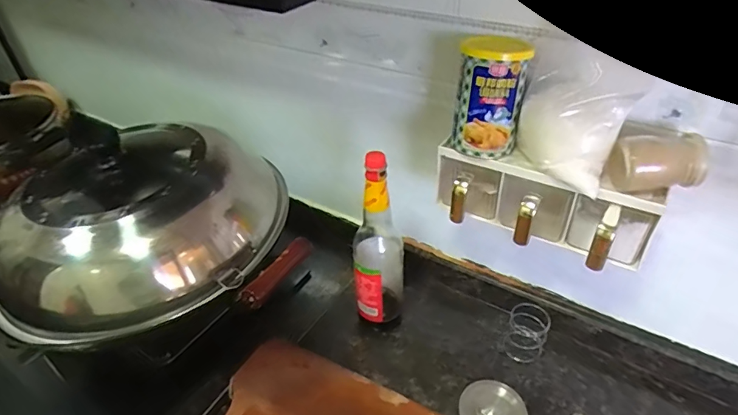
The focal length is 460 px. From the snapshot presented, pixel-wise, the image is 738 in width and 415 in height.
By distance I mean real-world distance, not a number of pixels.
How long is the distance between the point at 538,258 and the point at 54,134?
814mm

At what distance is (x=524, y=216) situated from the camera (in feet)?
1.691

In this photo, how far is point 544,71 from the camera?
485mm

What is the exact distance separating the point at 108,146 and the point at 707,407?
0.823 m

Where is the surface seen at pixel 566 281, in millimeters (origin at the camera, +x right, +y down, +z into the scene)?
(284, 106, 667)

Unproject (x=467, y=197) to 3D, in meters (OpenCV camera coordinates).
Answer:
(0.121, -0.012, 0.566)

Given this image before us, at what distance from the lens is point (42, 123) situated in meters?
0.755

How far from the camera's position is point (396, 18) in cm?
59.5

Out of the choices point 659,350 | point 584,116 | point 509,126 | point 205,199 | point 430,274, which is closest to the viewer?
point 584,116

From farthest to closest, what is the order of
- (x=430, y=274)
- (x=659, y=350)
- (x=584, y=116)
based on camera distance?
1. (x=430, y=274)
2. (x=659, y=350)
3. (x=584, y=116)

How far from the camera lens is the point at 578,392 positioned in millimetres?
616

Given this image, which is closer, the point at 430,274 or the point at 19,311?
the point at 19,311

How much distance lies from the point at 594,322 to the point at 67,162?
29.32 inches

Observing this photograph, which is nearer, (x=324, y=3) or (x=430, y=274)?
(x=324, y=3)

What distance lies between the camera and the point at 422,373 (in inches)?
25.41

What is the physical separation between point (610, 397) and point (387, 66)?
1.757 ft

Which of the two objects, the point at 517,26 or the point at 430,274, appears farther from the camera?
the point at 430,274

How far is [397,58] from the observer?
2.050ft

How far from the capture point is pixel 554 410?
601 mm

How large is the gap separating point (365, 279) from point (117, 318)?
30.0 cm

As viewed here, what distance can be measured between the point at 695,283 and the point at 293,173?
2.614 ft

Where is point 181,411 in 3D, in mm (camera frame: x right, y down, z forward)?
(-246, 267, 609)

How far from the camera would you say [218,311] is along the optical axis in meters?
0.686
